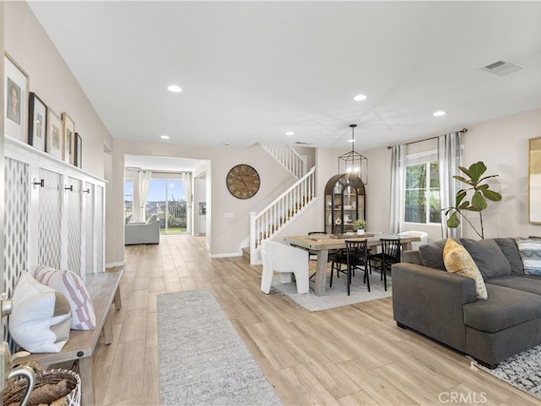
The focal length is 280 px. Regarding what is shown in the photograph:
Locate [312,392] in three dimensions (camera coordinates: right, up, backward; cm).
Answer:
(29, -132, -195)

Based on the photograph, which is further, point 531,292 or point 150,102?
point 150,102

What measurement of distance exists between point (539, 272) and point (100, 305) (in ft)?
15.1

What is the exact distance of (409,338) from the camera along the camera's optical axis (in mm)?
2700

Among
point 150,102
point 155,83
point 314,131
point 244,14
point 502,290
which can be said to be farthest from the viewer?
point 314,131

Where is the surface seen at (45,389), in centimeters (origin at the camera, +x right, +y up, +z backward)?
(-117, -97, -149)

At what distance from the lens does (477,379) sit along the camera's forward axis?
206 centimetres

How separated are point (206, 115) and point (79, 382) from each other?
12.0ft

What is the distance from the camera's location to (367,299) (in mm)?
3866

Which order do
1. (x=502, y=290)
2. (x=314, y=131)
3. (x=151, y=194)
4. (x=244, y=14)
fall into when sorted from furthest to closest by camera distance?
(x=151, y=194)
(x=314, y=131)
(x=502, y=290)
(x=244, y=14)

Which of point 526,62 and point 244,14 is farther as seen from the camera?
point 526,62

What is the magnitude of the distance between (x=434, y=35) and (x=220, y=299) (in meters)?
3.71

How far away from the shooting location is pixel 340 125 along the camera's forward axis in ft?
16.2

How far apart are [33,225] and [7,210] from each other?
0.37 meters

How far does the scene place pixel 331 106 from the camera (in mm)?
3924

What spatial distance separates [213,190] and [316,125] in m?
3.19

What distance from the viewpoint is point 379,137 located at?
577 centimetres

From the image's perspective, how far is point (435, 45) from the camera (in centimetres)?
237

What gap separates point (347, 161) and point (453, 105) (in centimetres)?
361

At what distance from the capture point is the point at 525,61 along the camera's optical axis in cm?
264

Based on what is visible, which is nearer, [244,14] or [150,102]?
[244,14]

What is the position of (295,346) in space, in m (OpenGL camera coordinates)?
(0.23, -1.32, -2.58)

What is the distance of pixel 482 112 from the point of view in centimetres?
416
